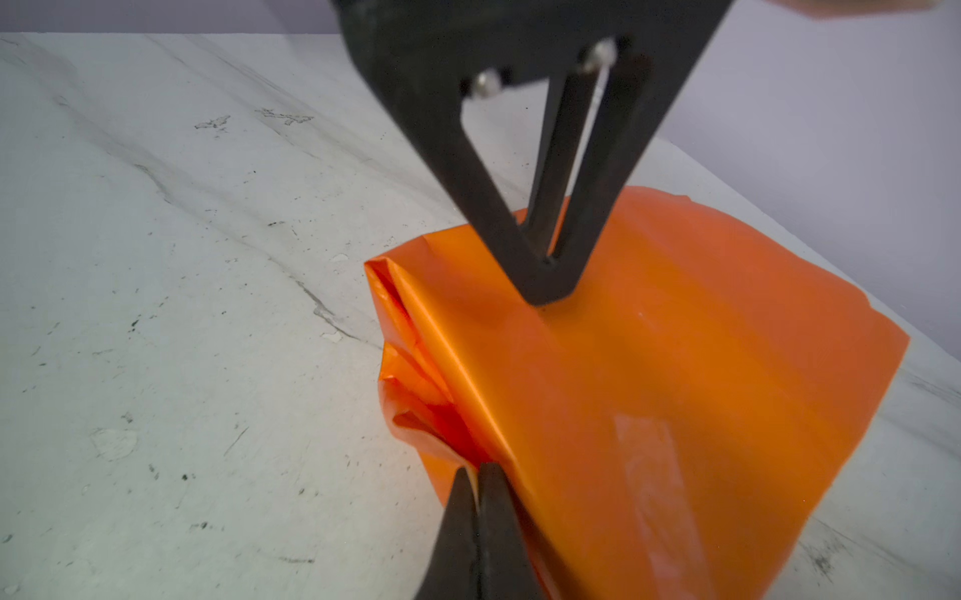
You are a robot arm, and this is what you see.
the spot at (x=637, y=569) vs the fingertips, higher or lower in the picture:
lower
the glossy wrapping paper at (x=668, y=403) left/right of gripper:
right
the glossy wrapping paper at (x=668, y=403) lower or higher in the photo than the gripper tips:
higher
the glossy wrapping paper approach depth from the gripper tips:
1.9 cm
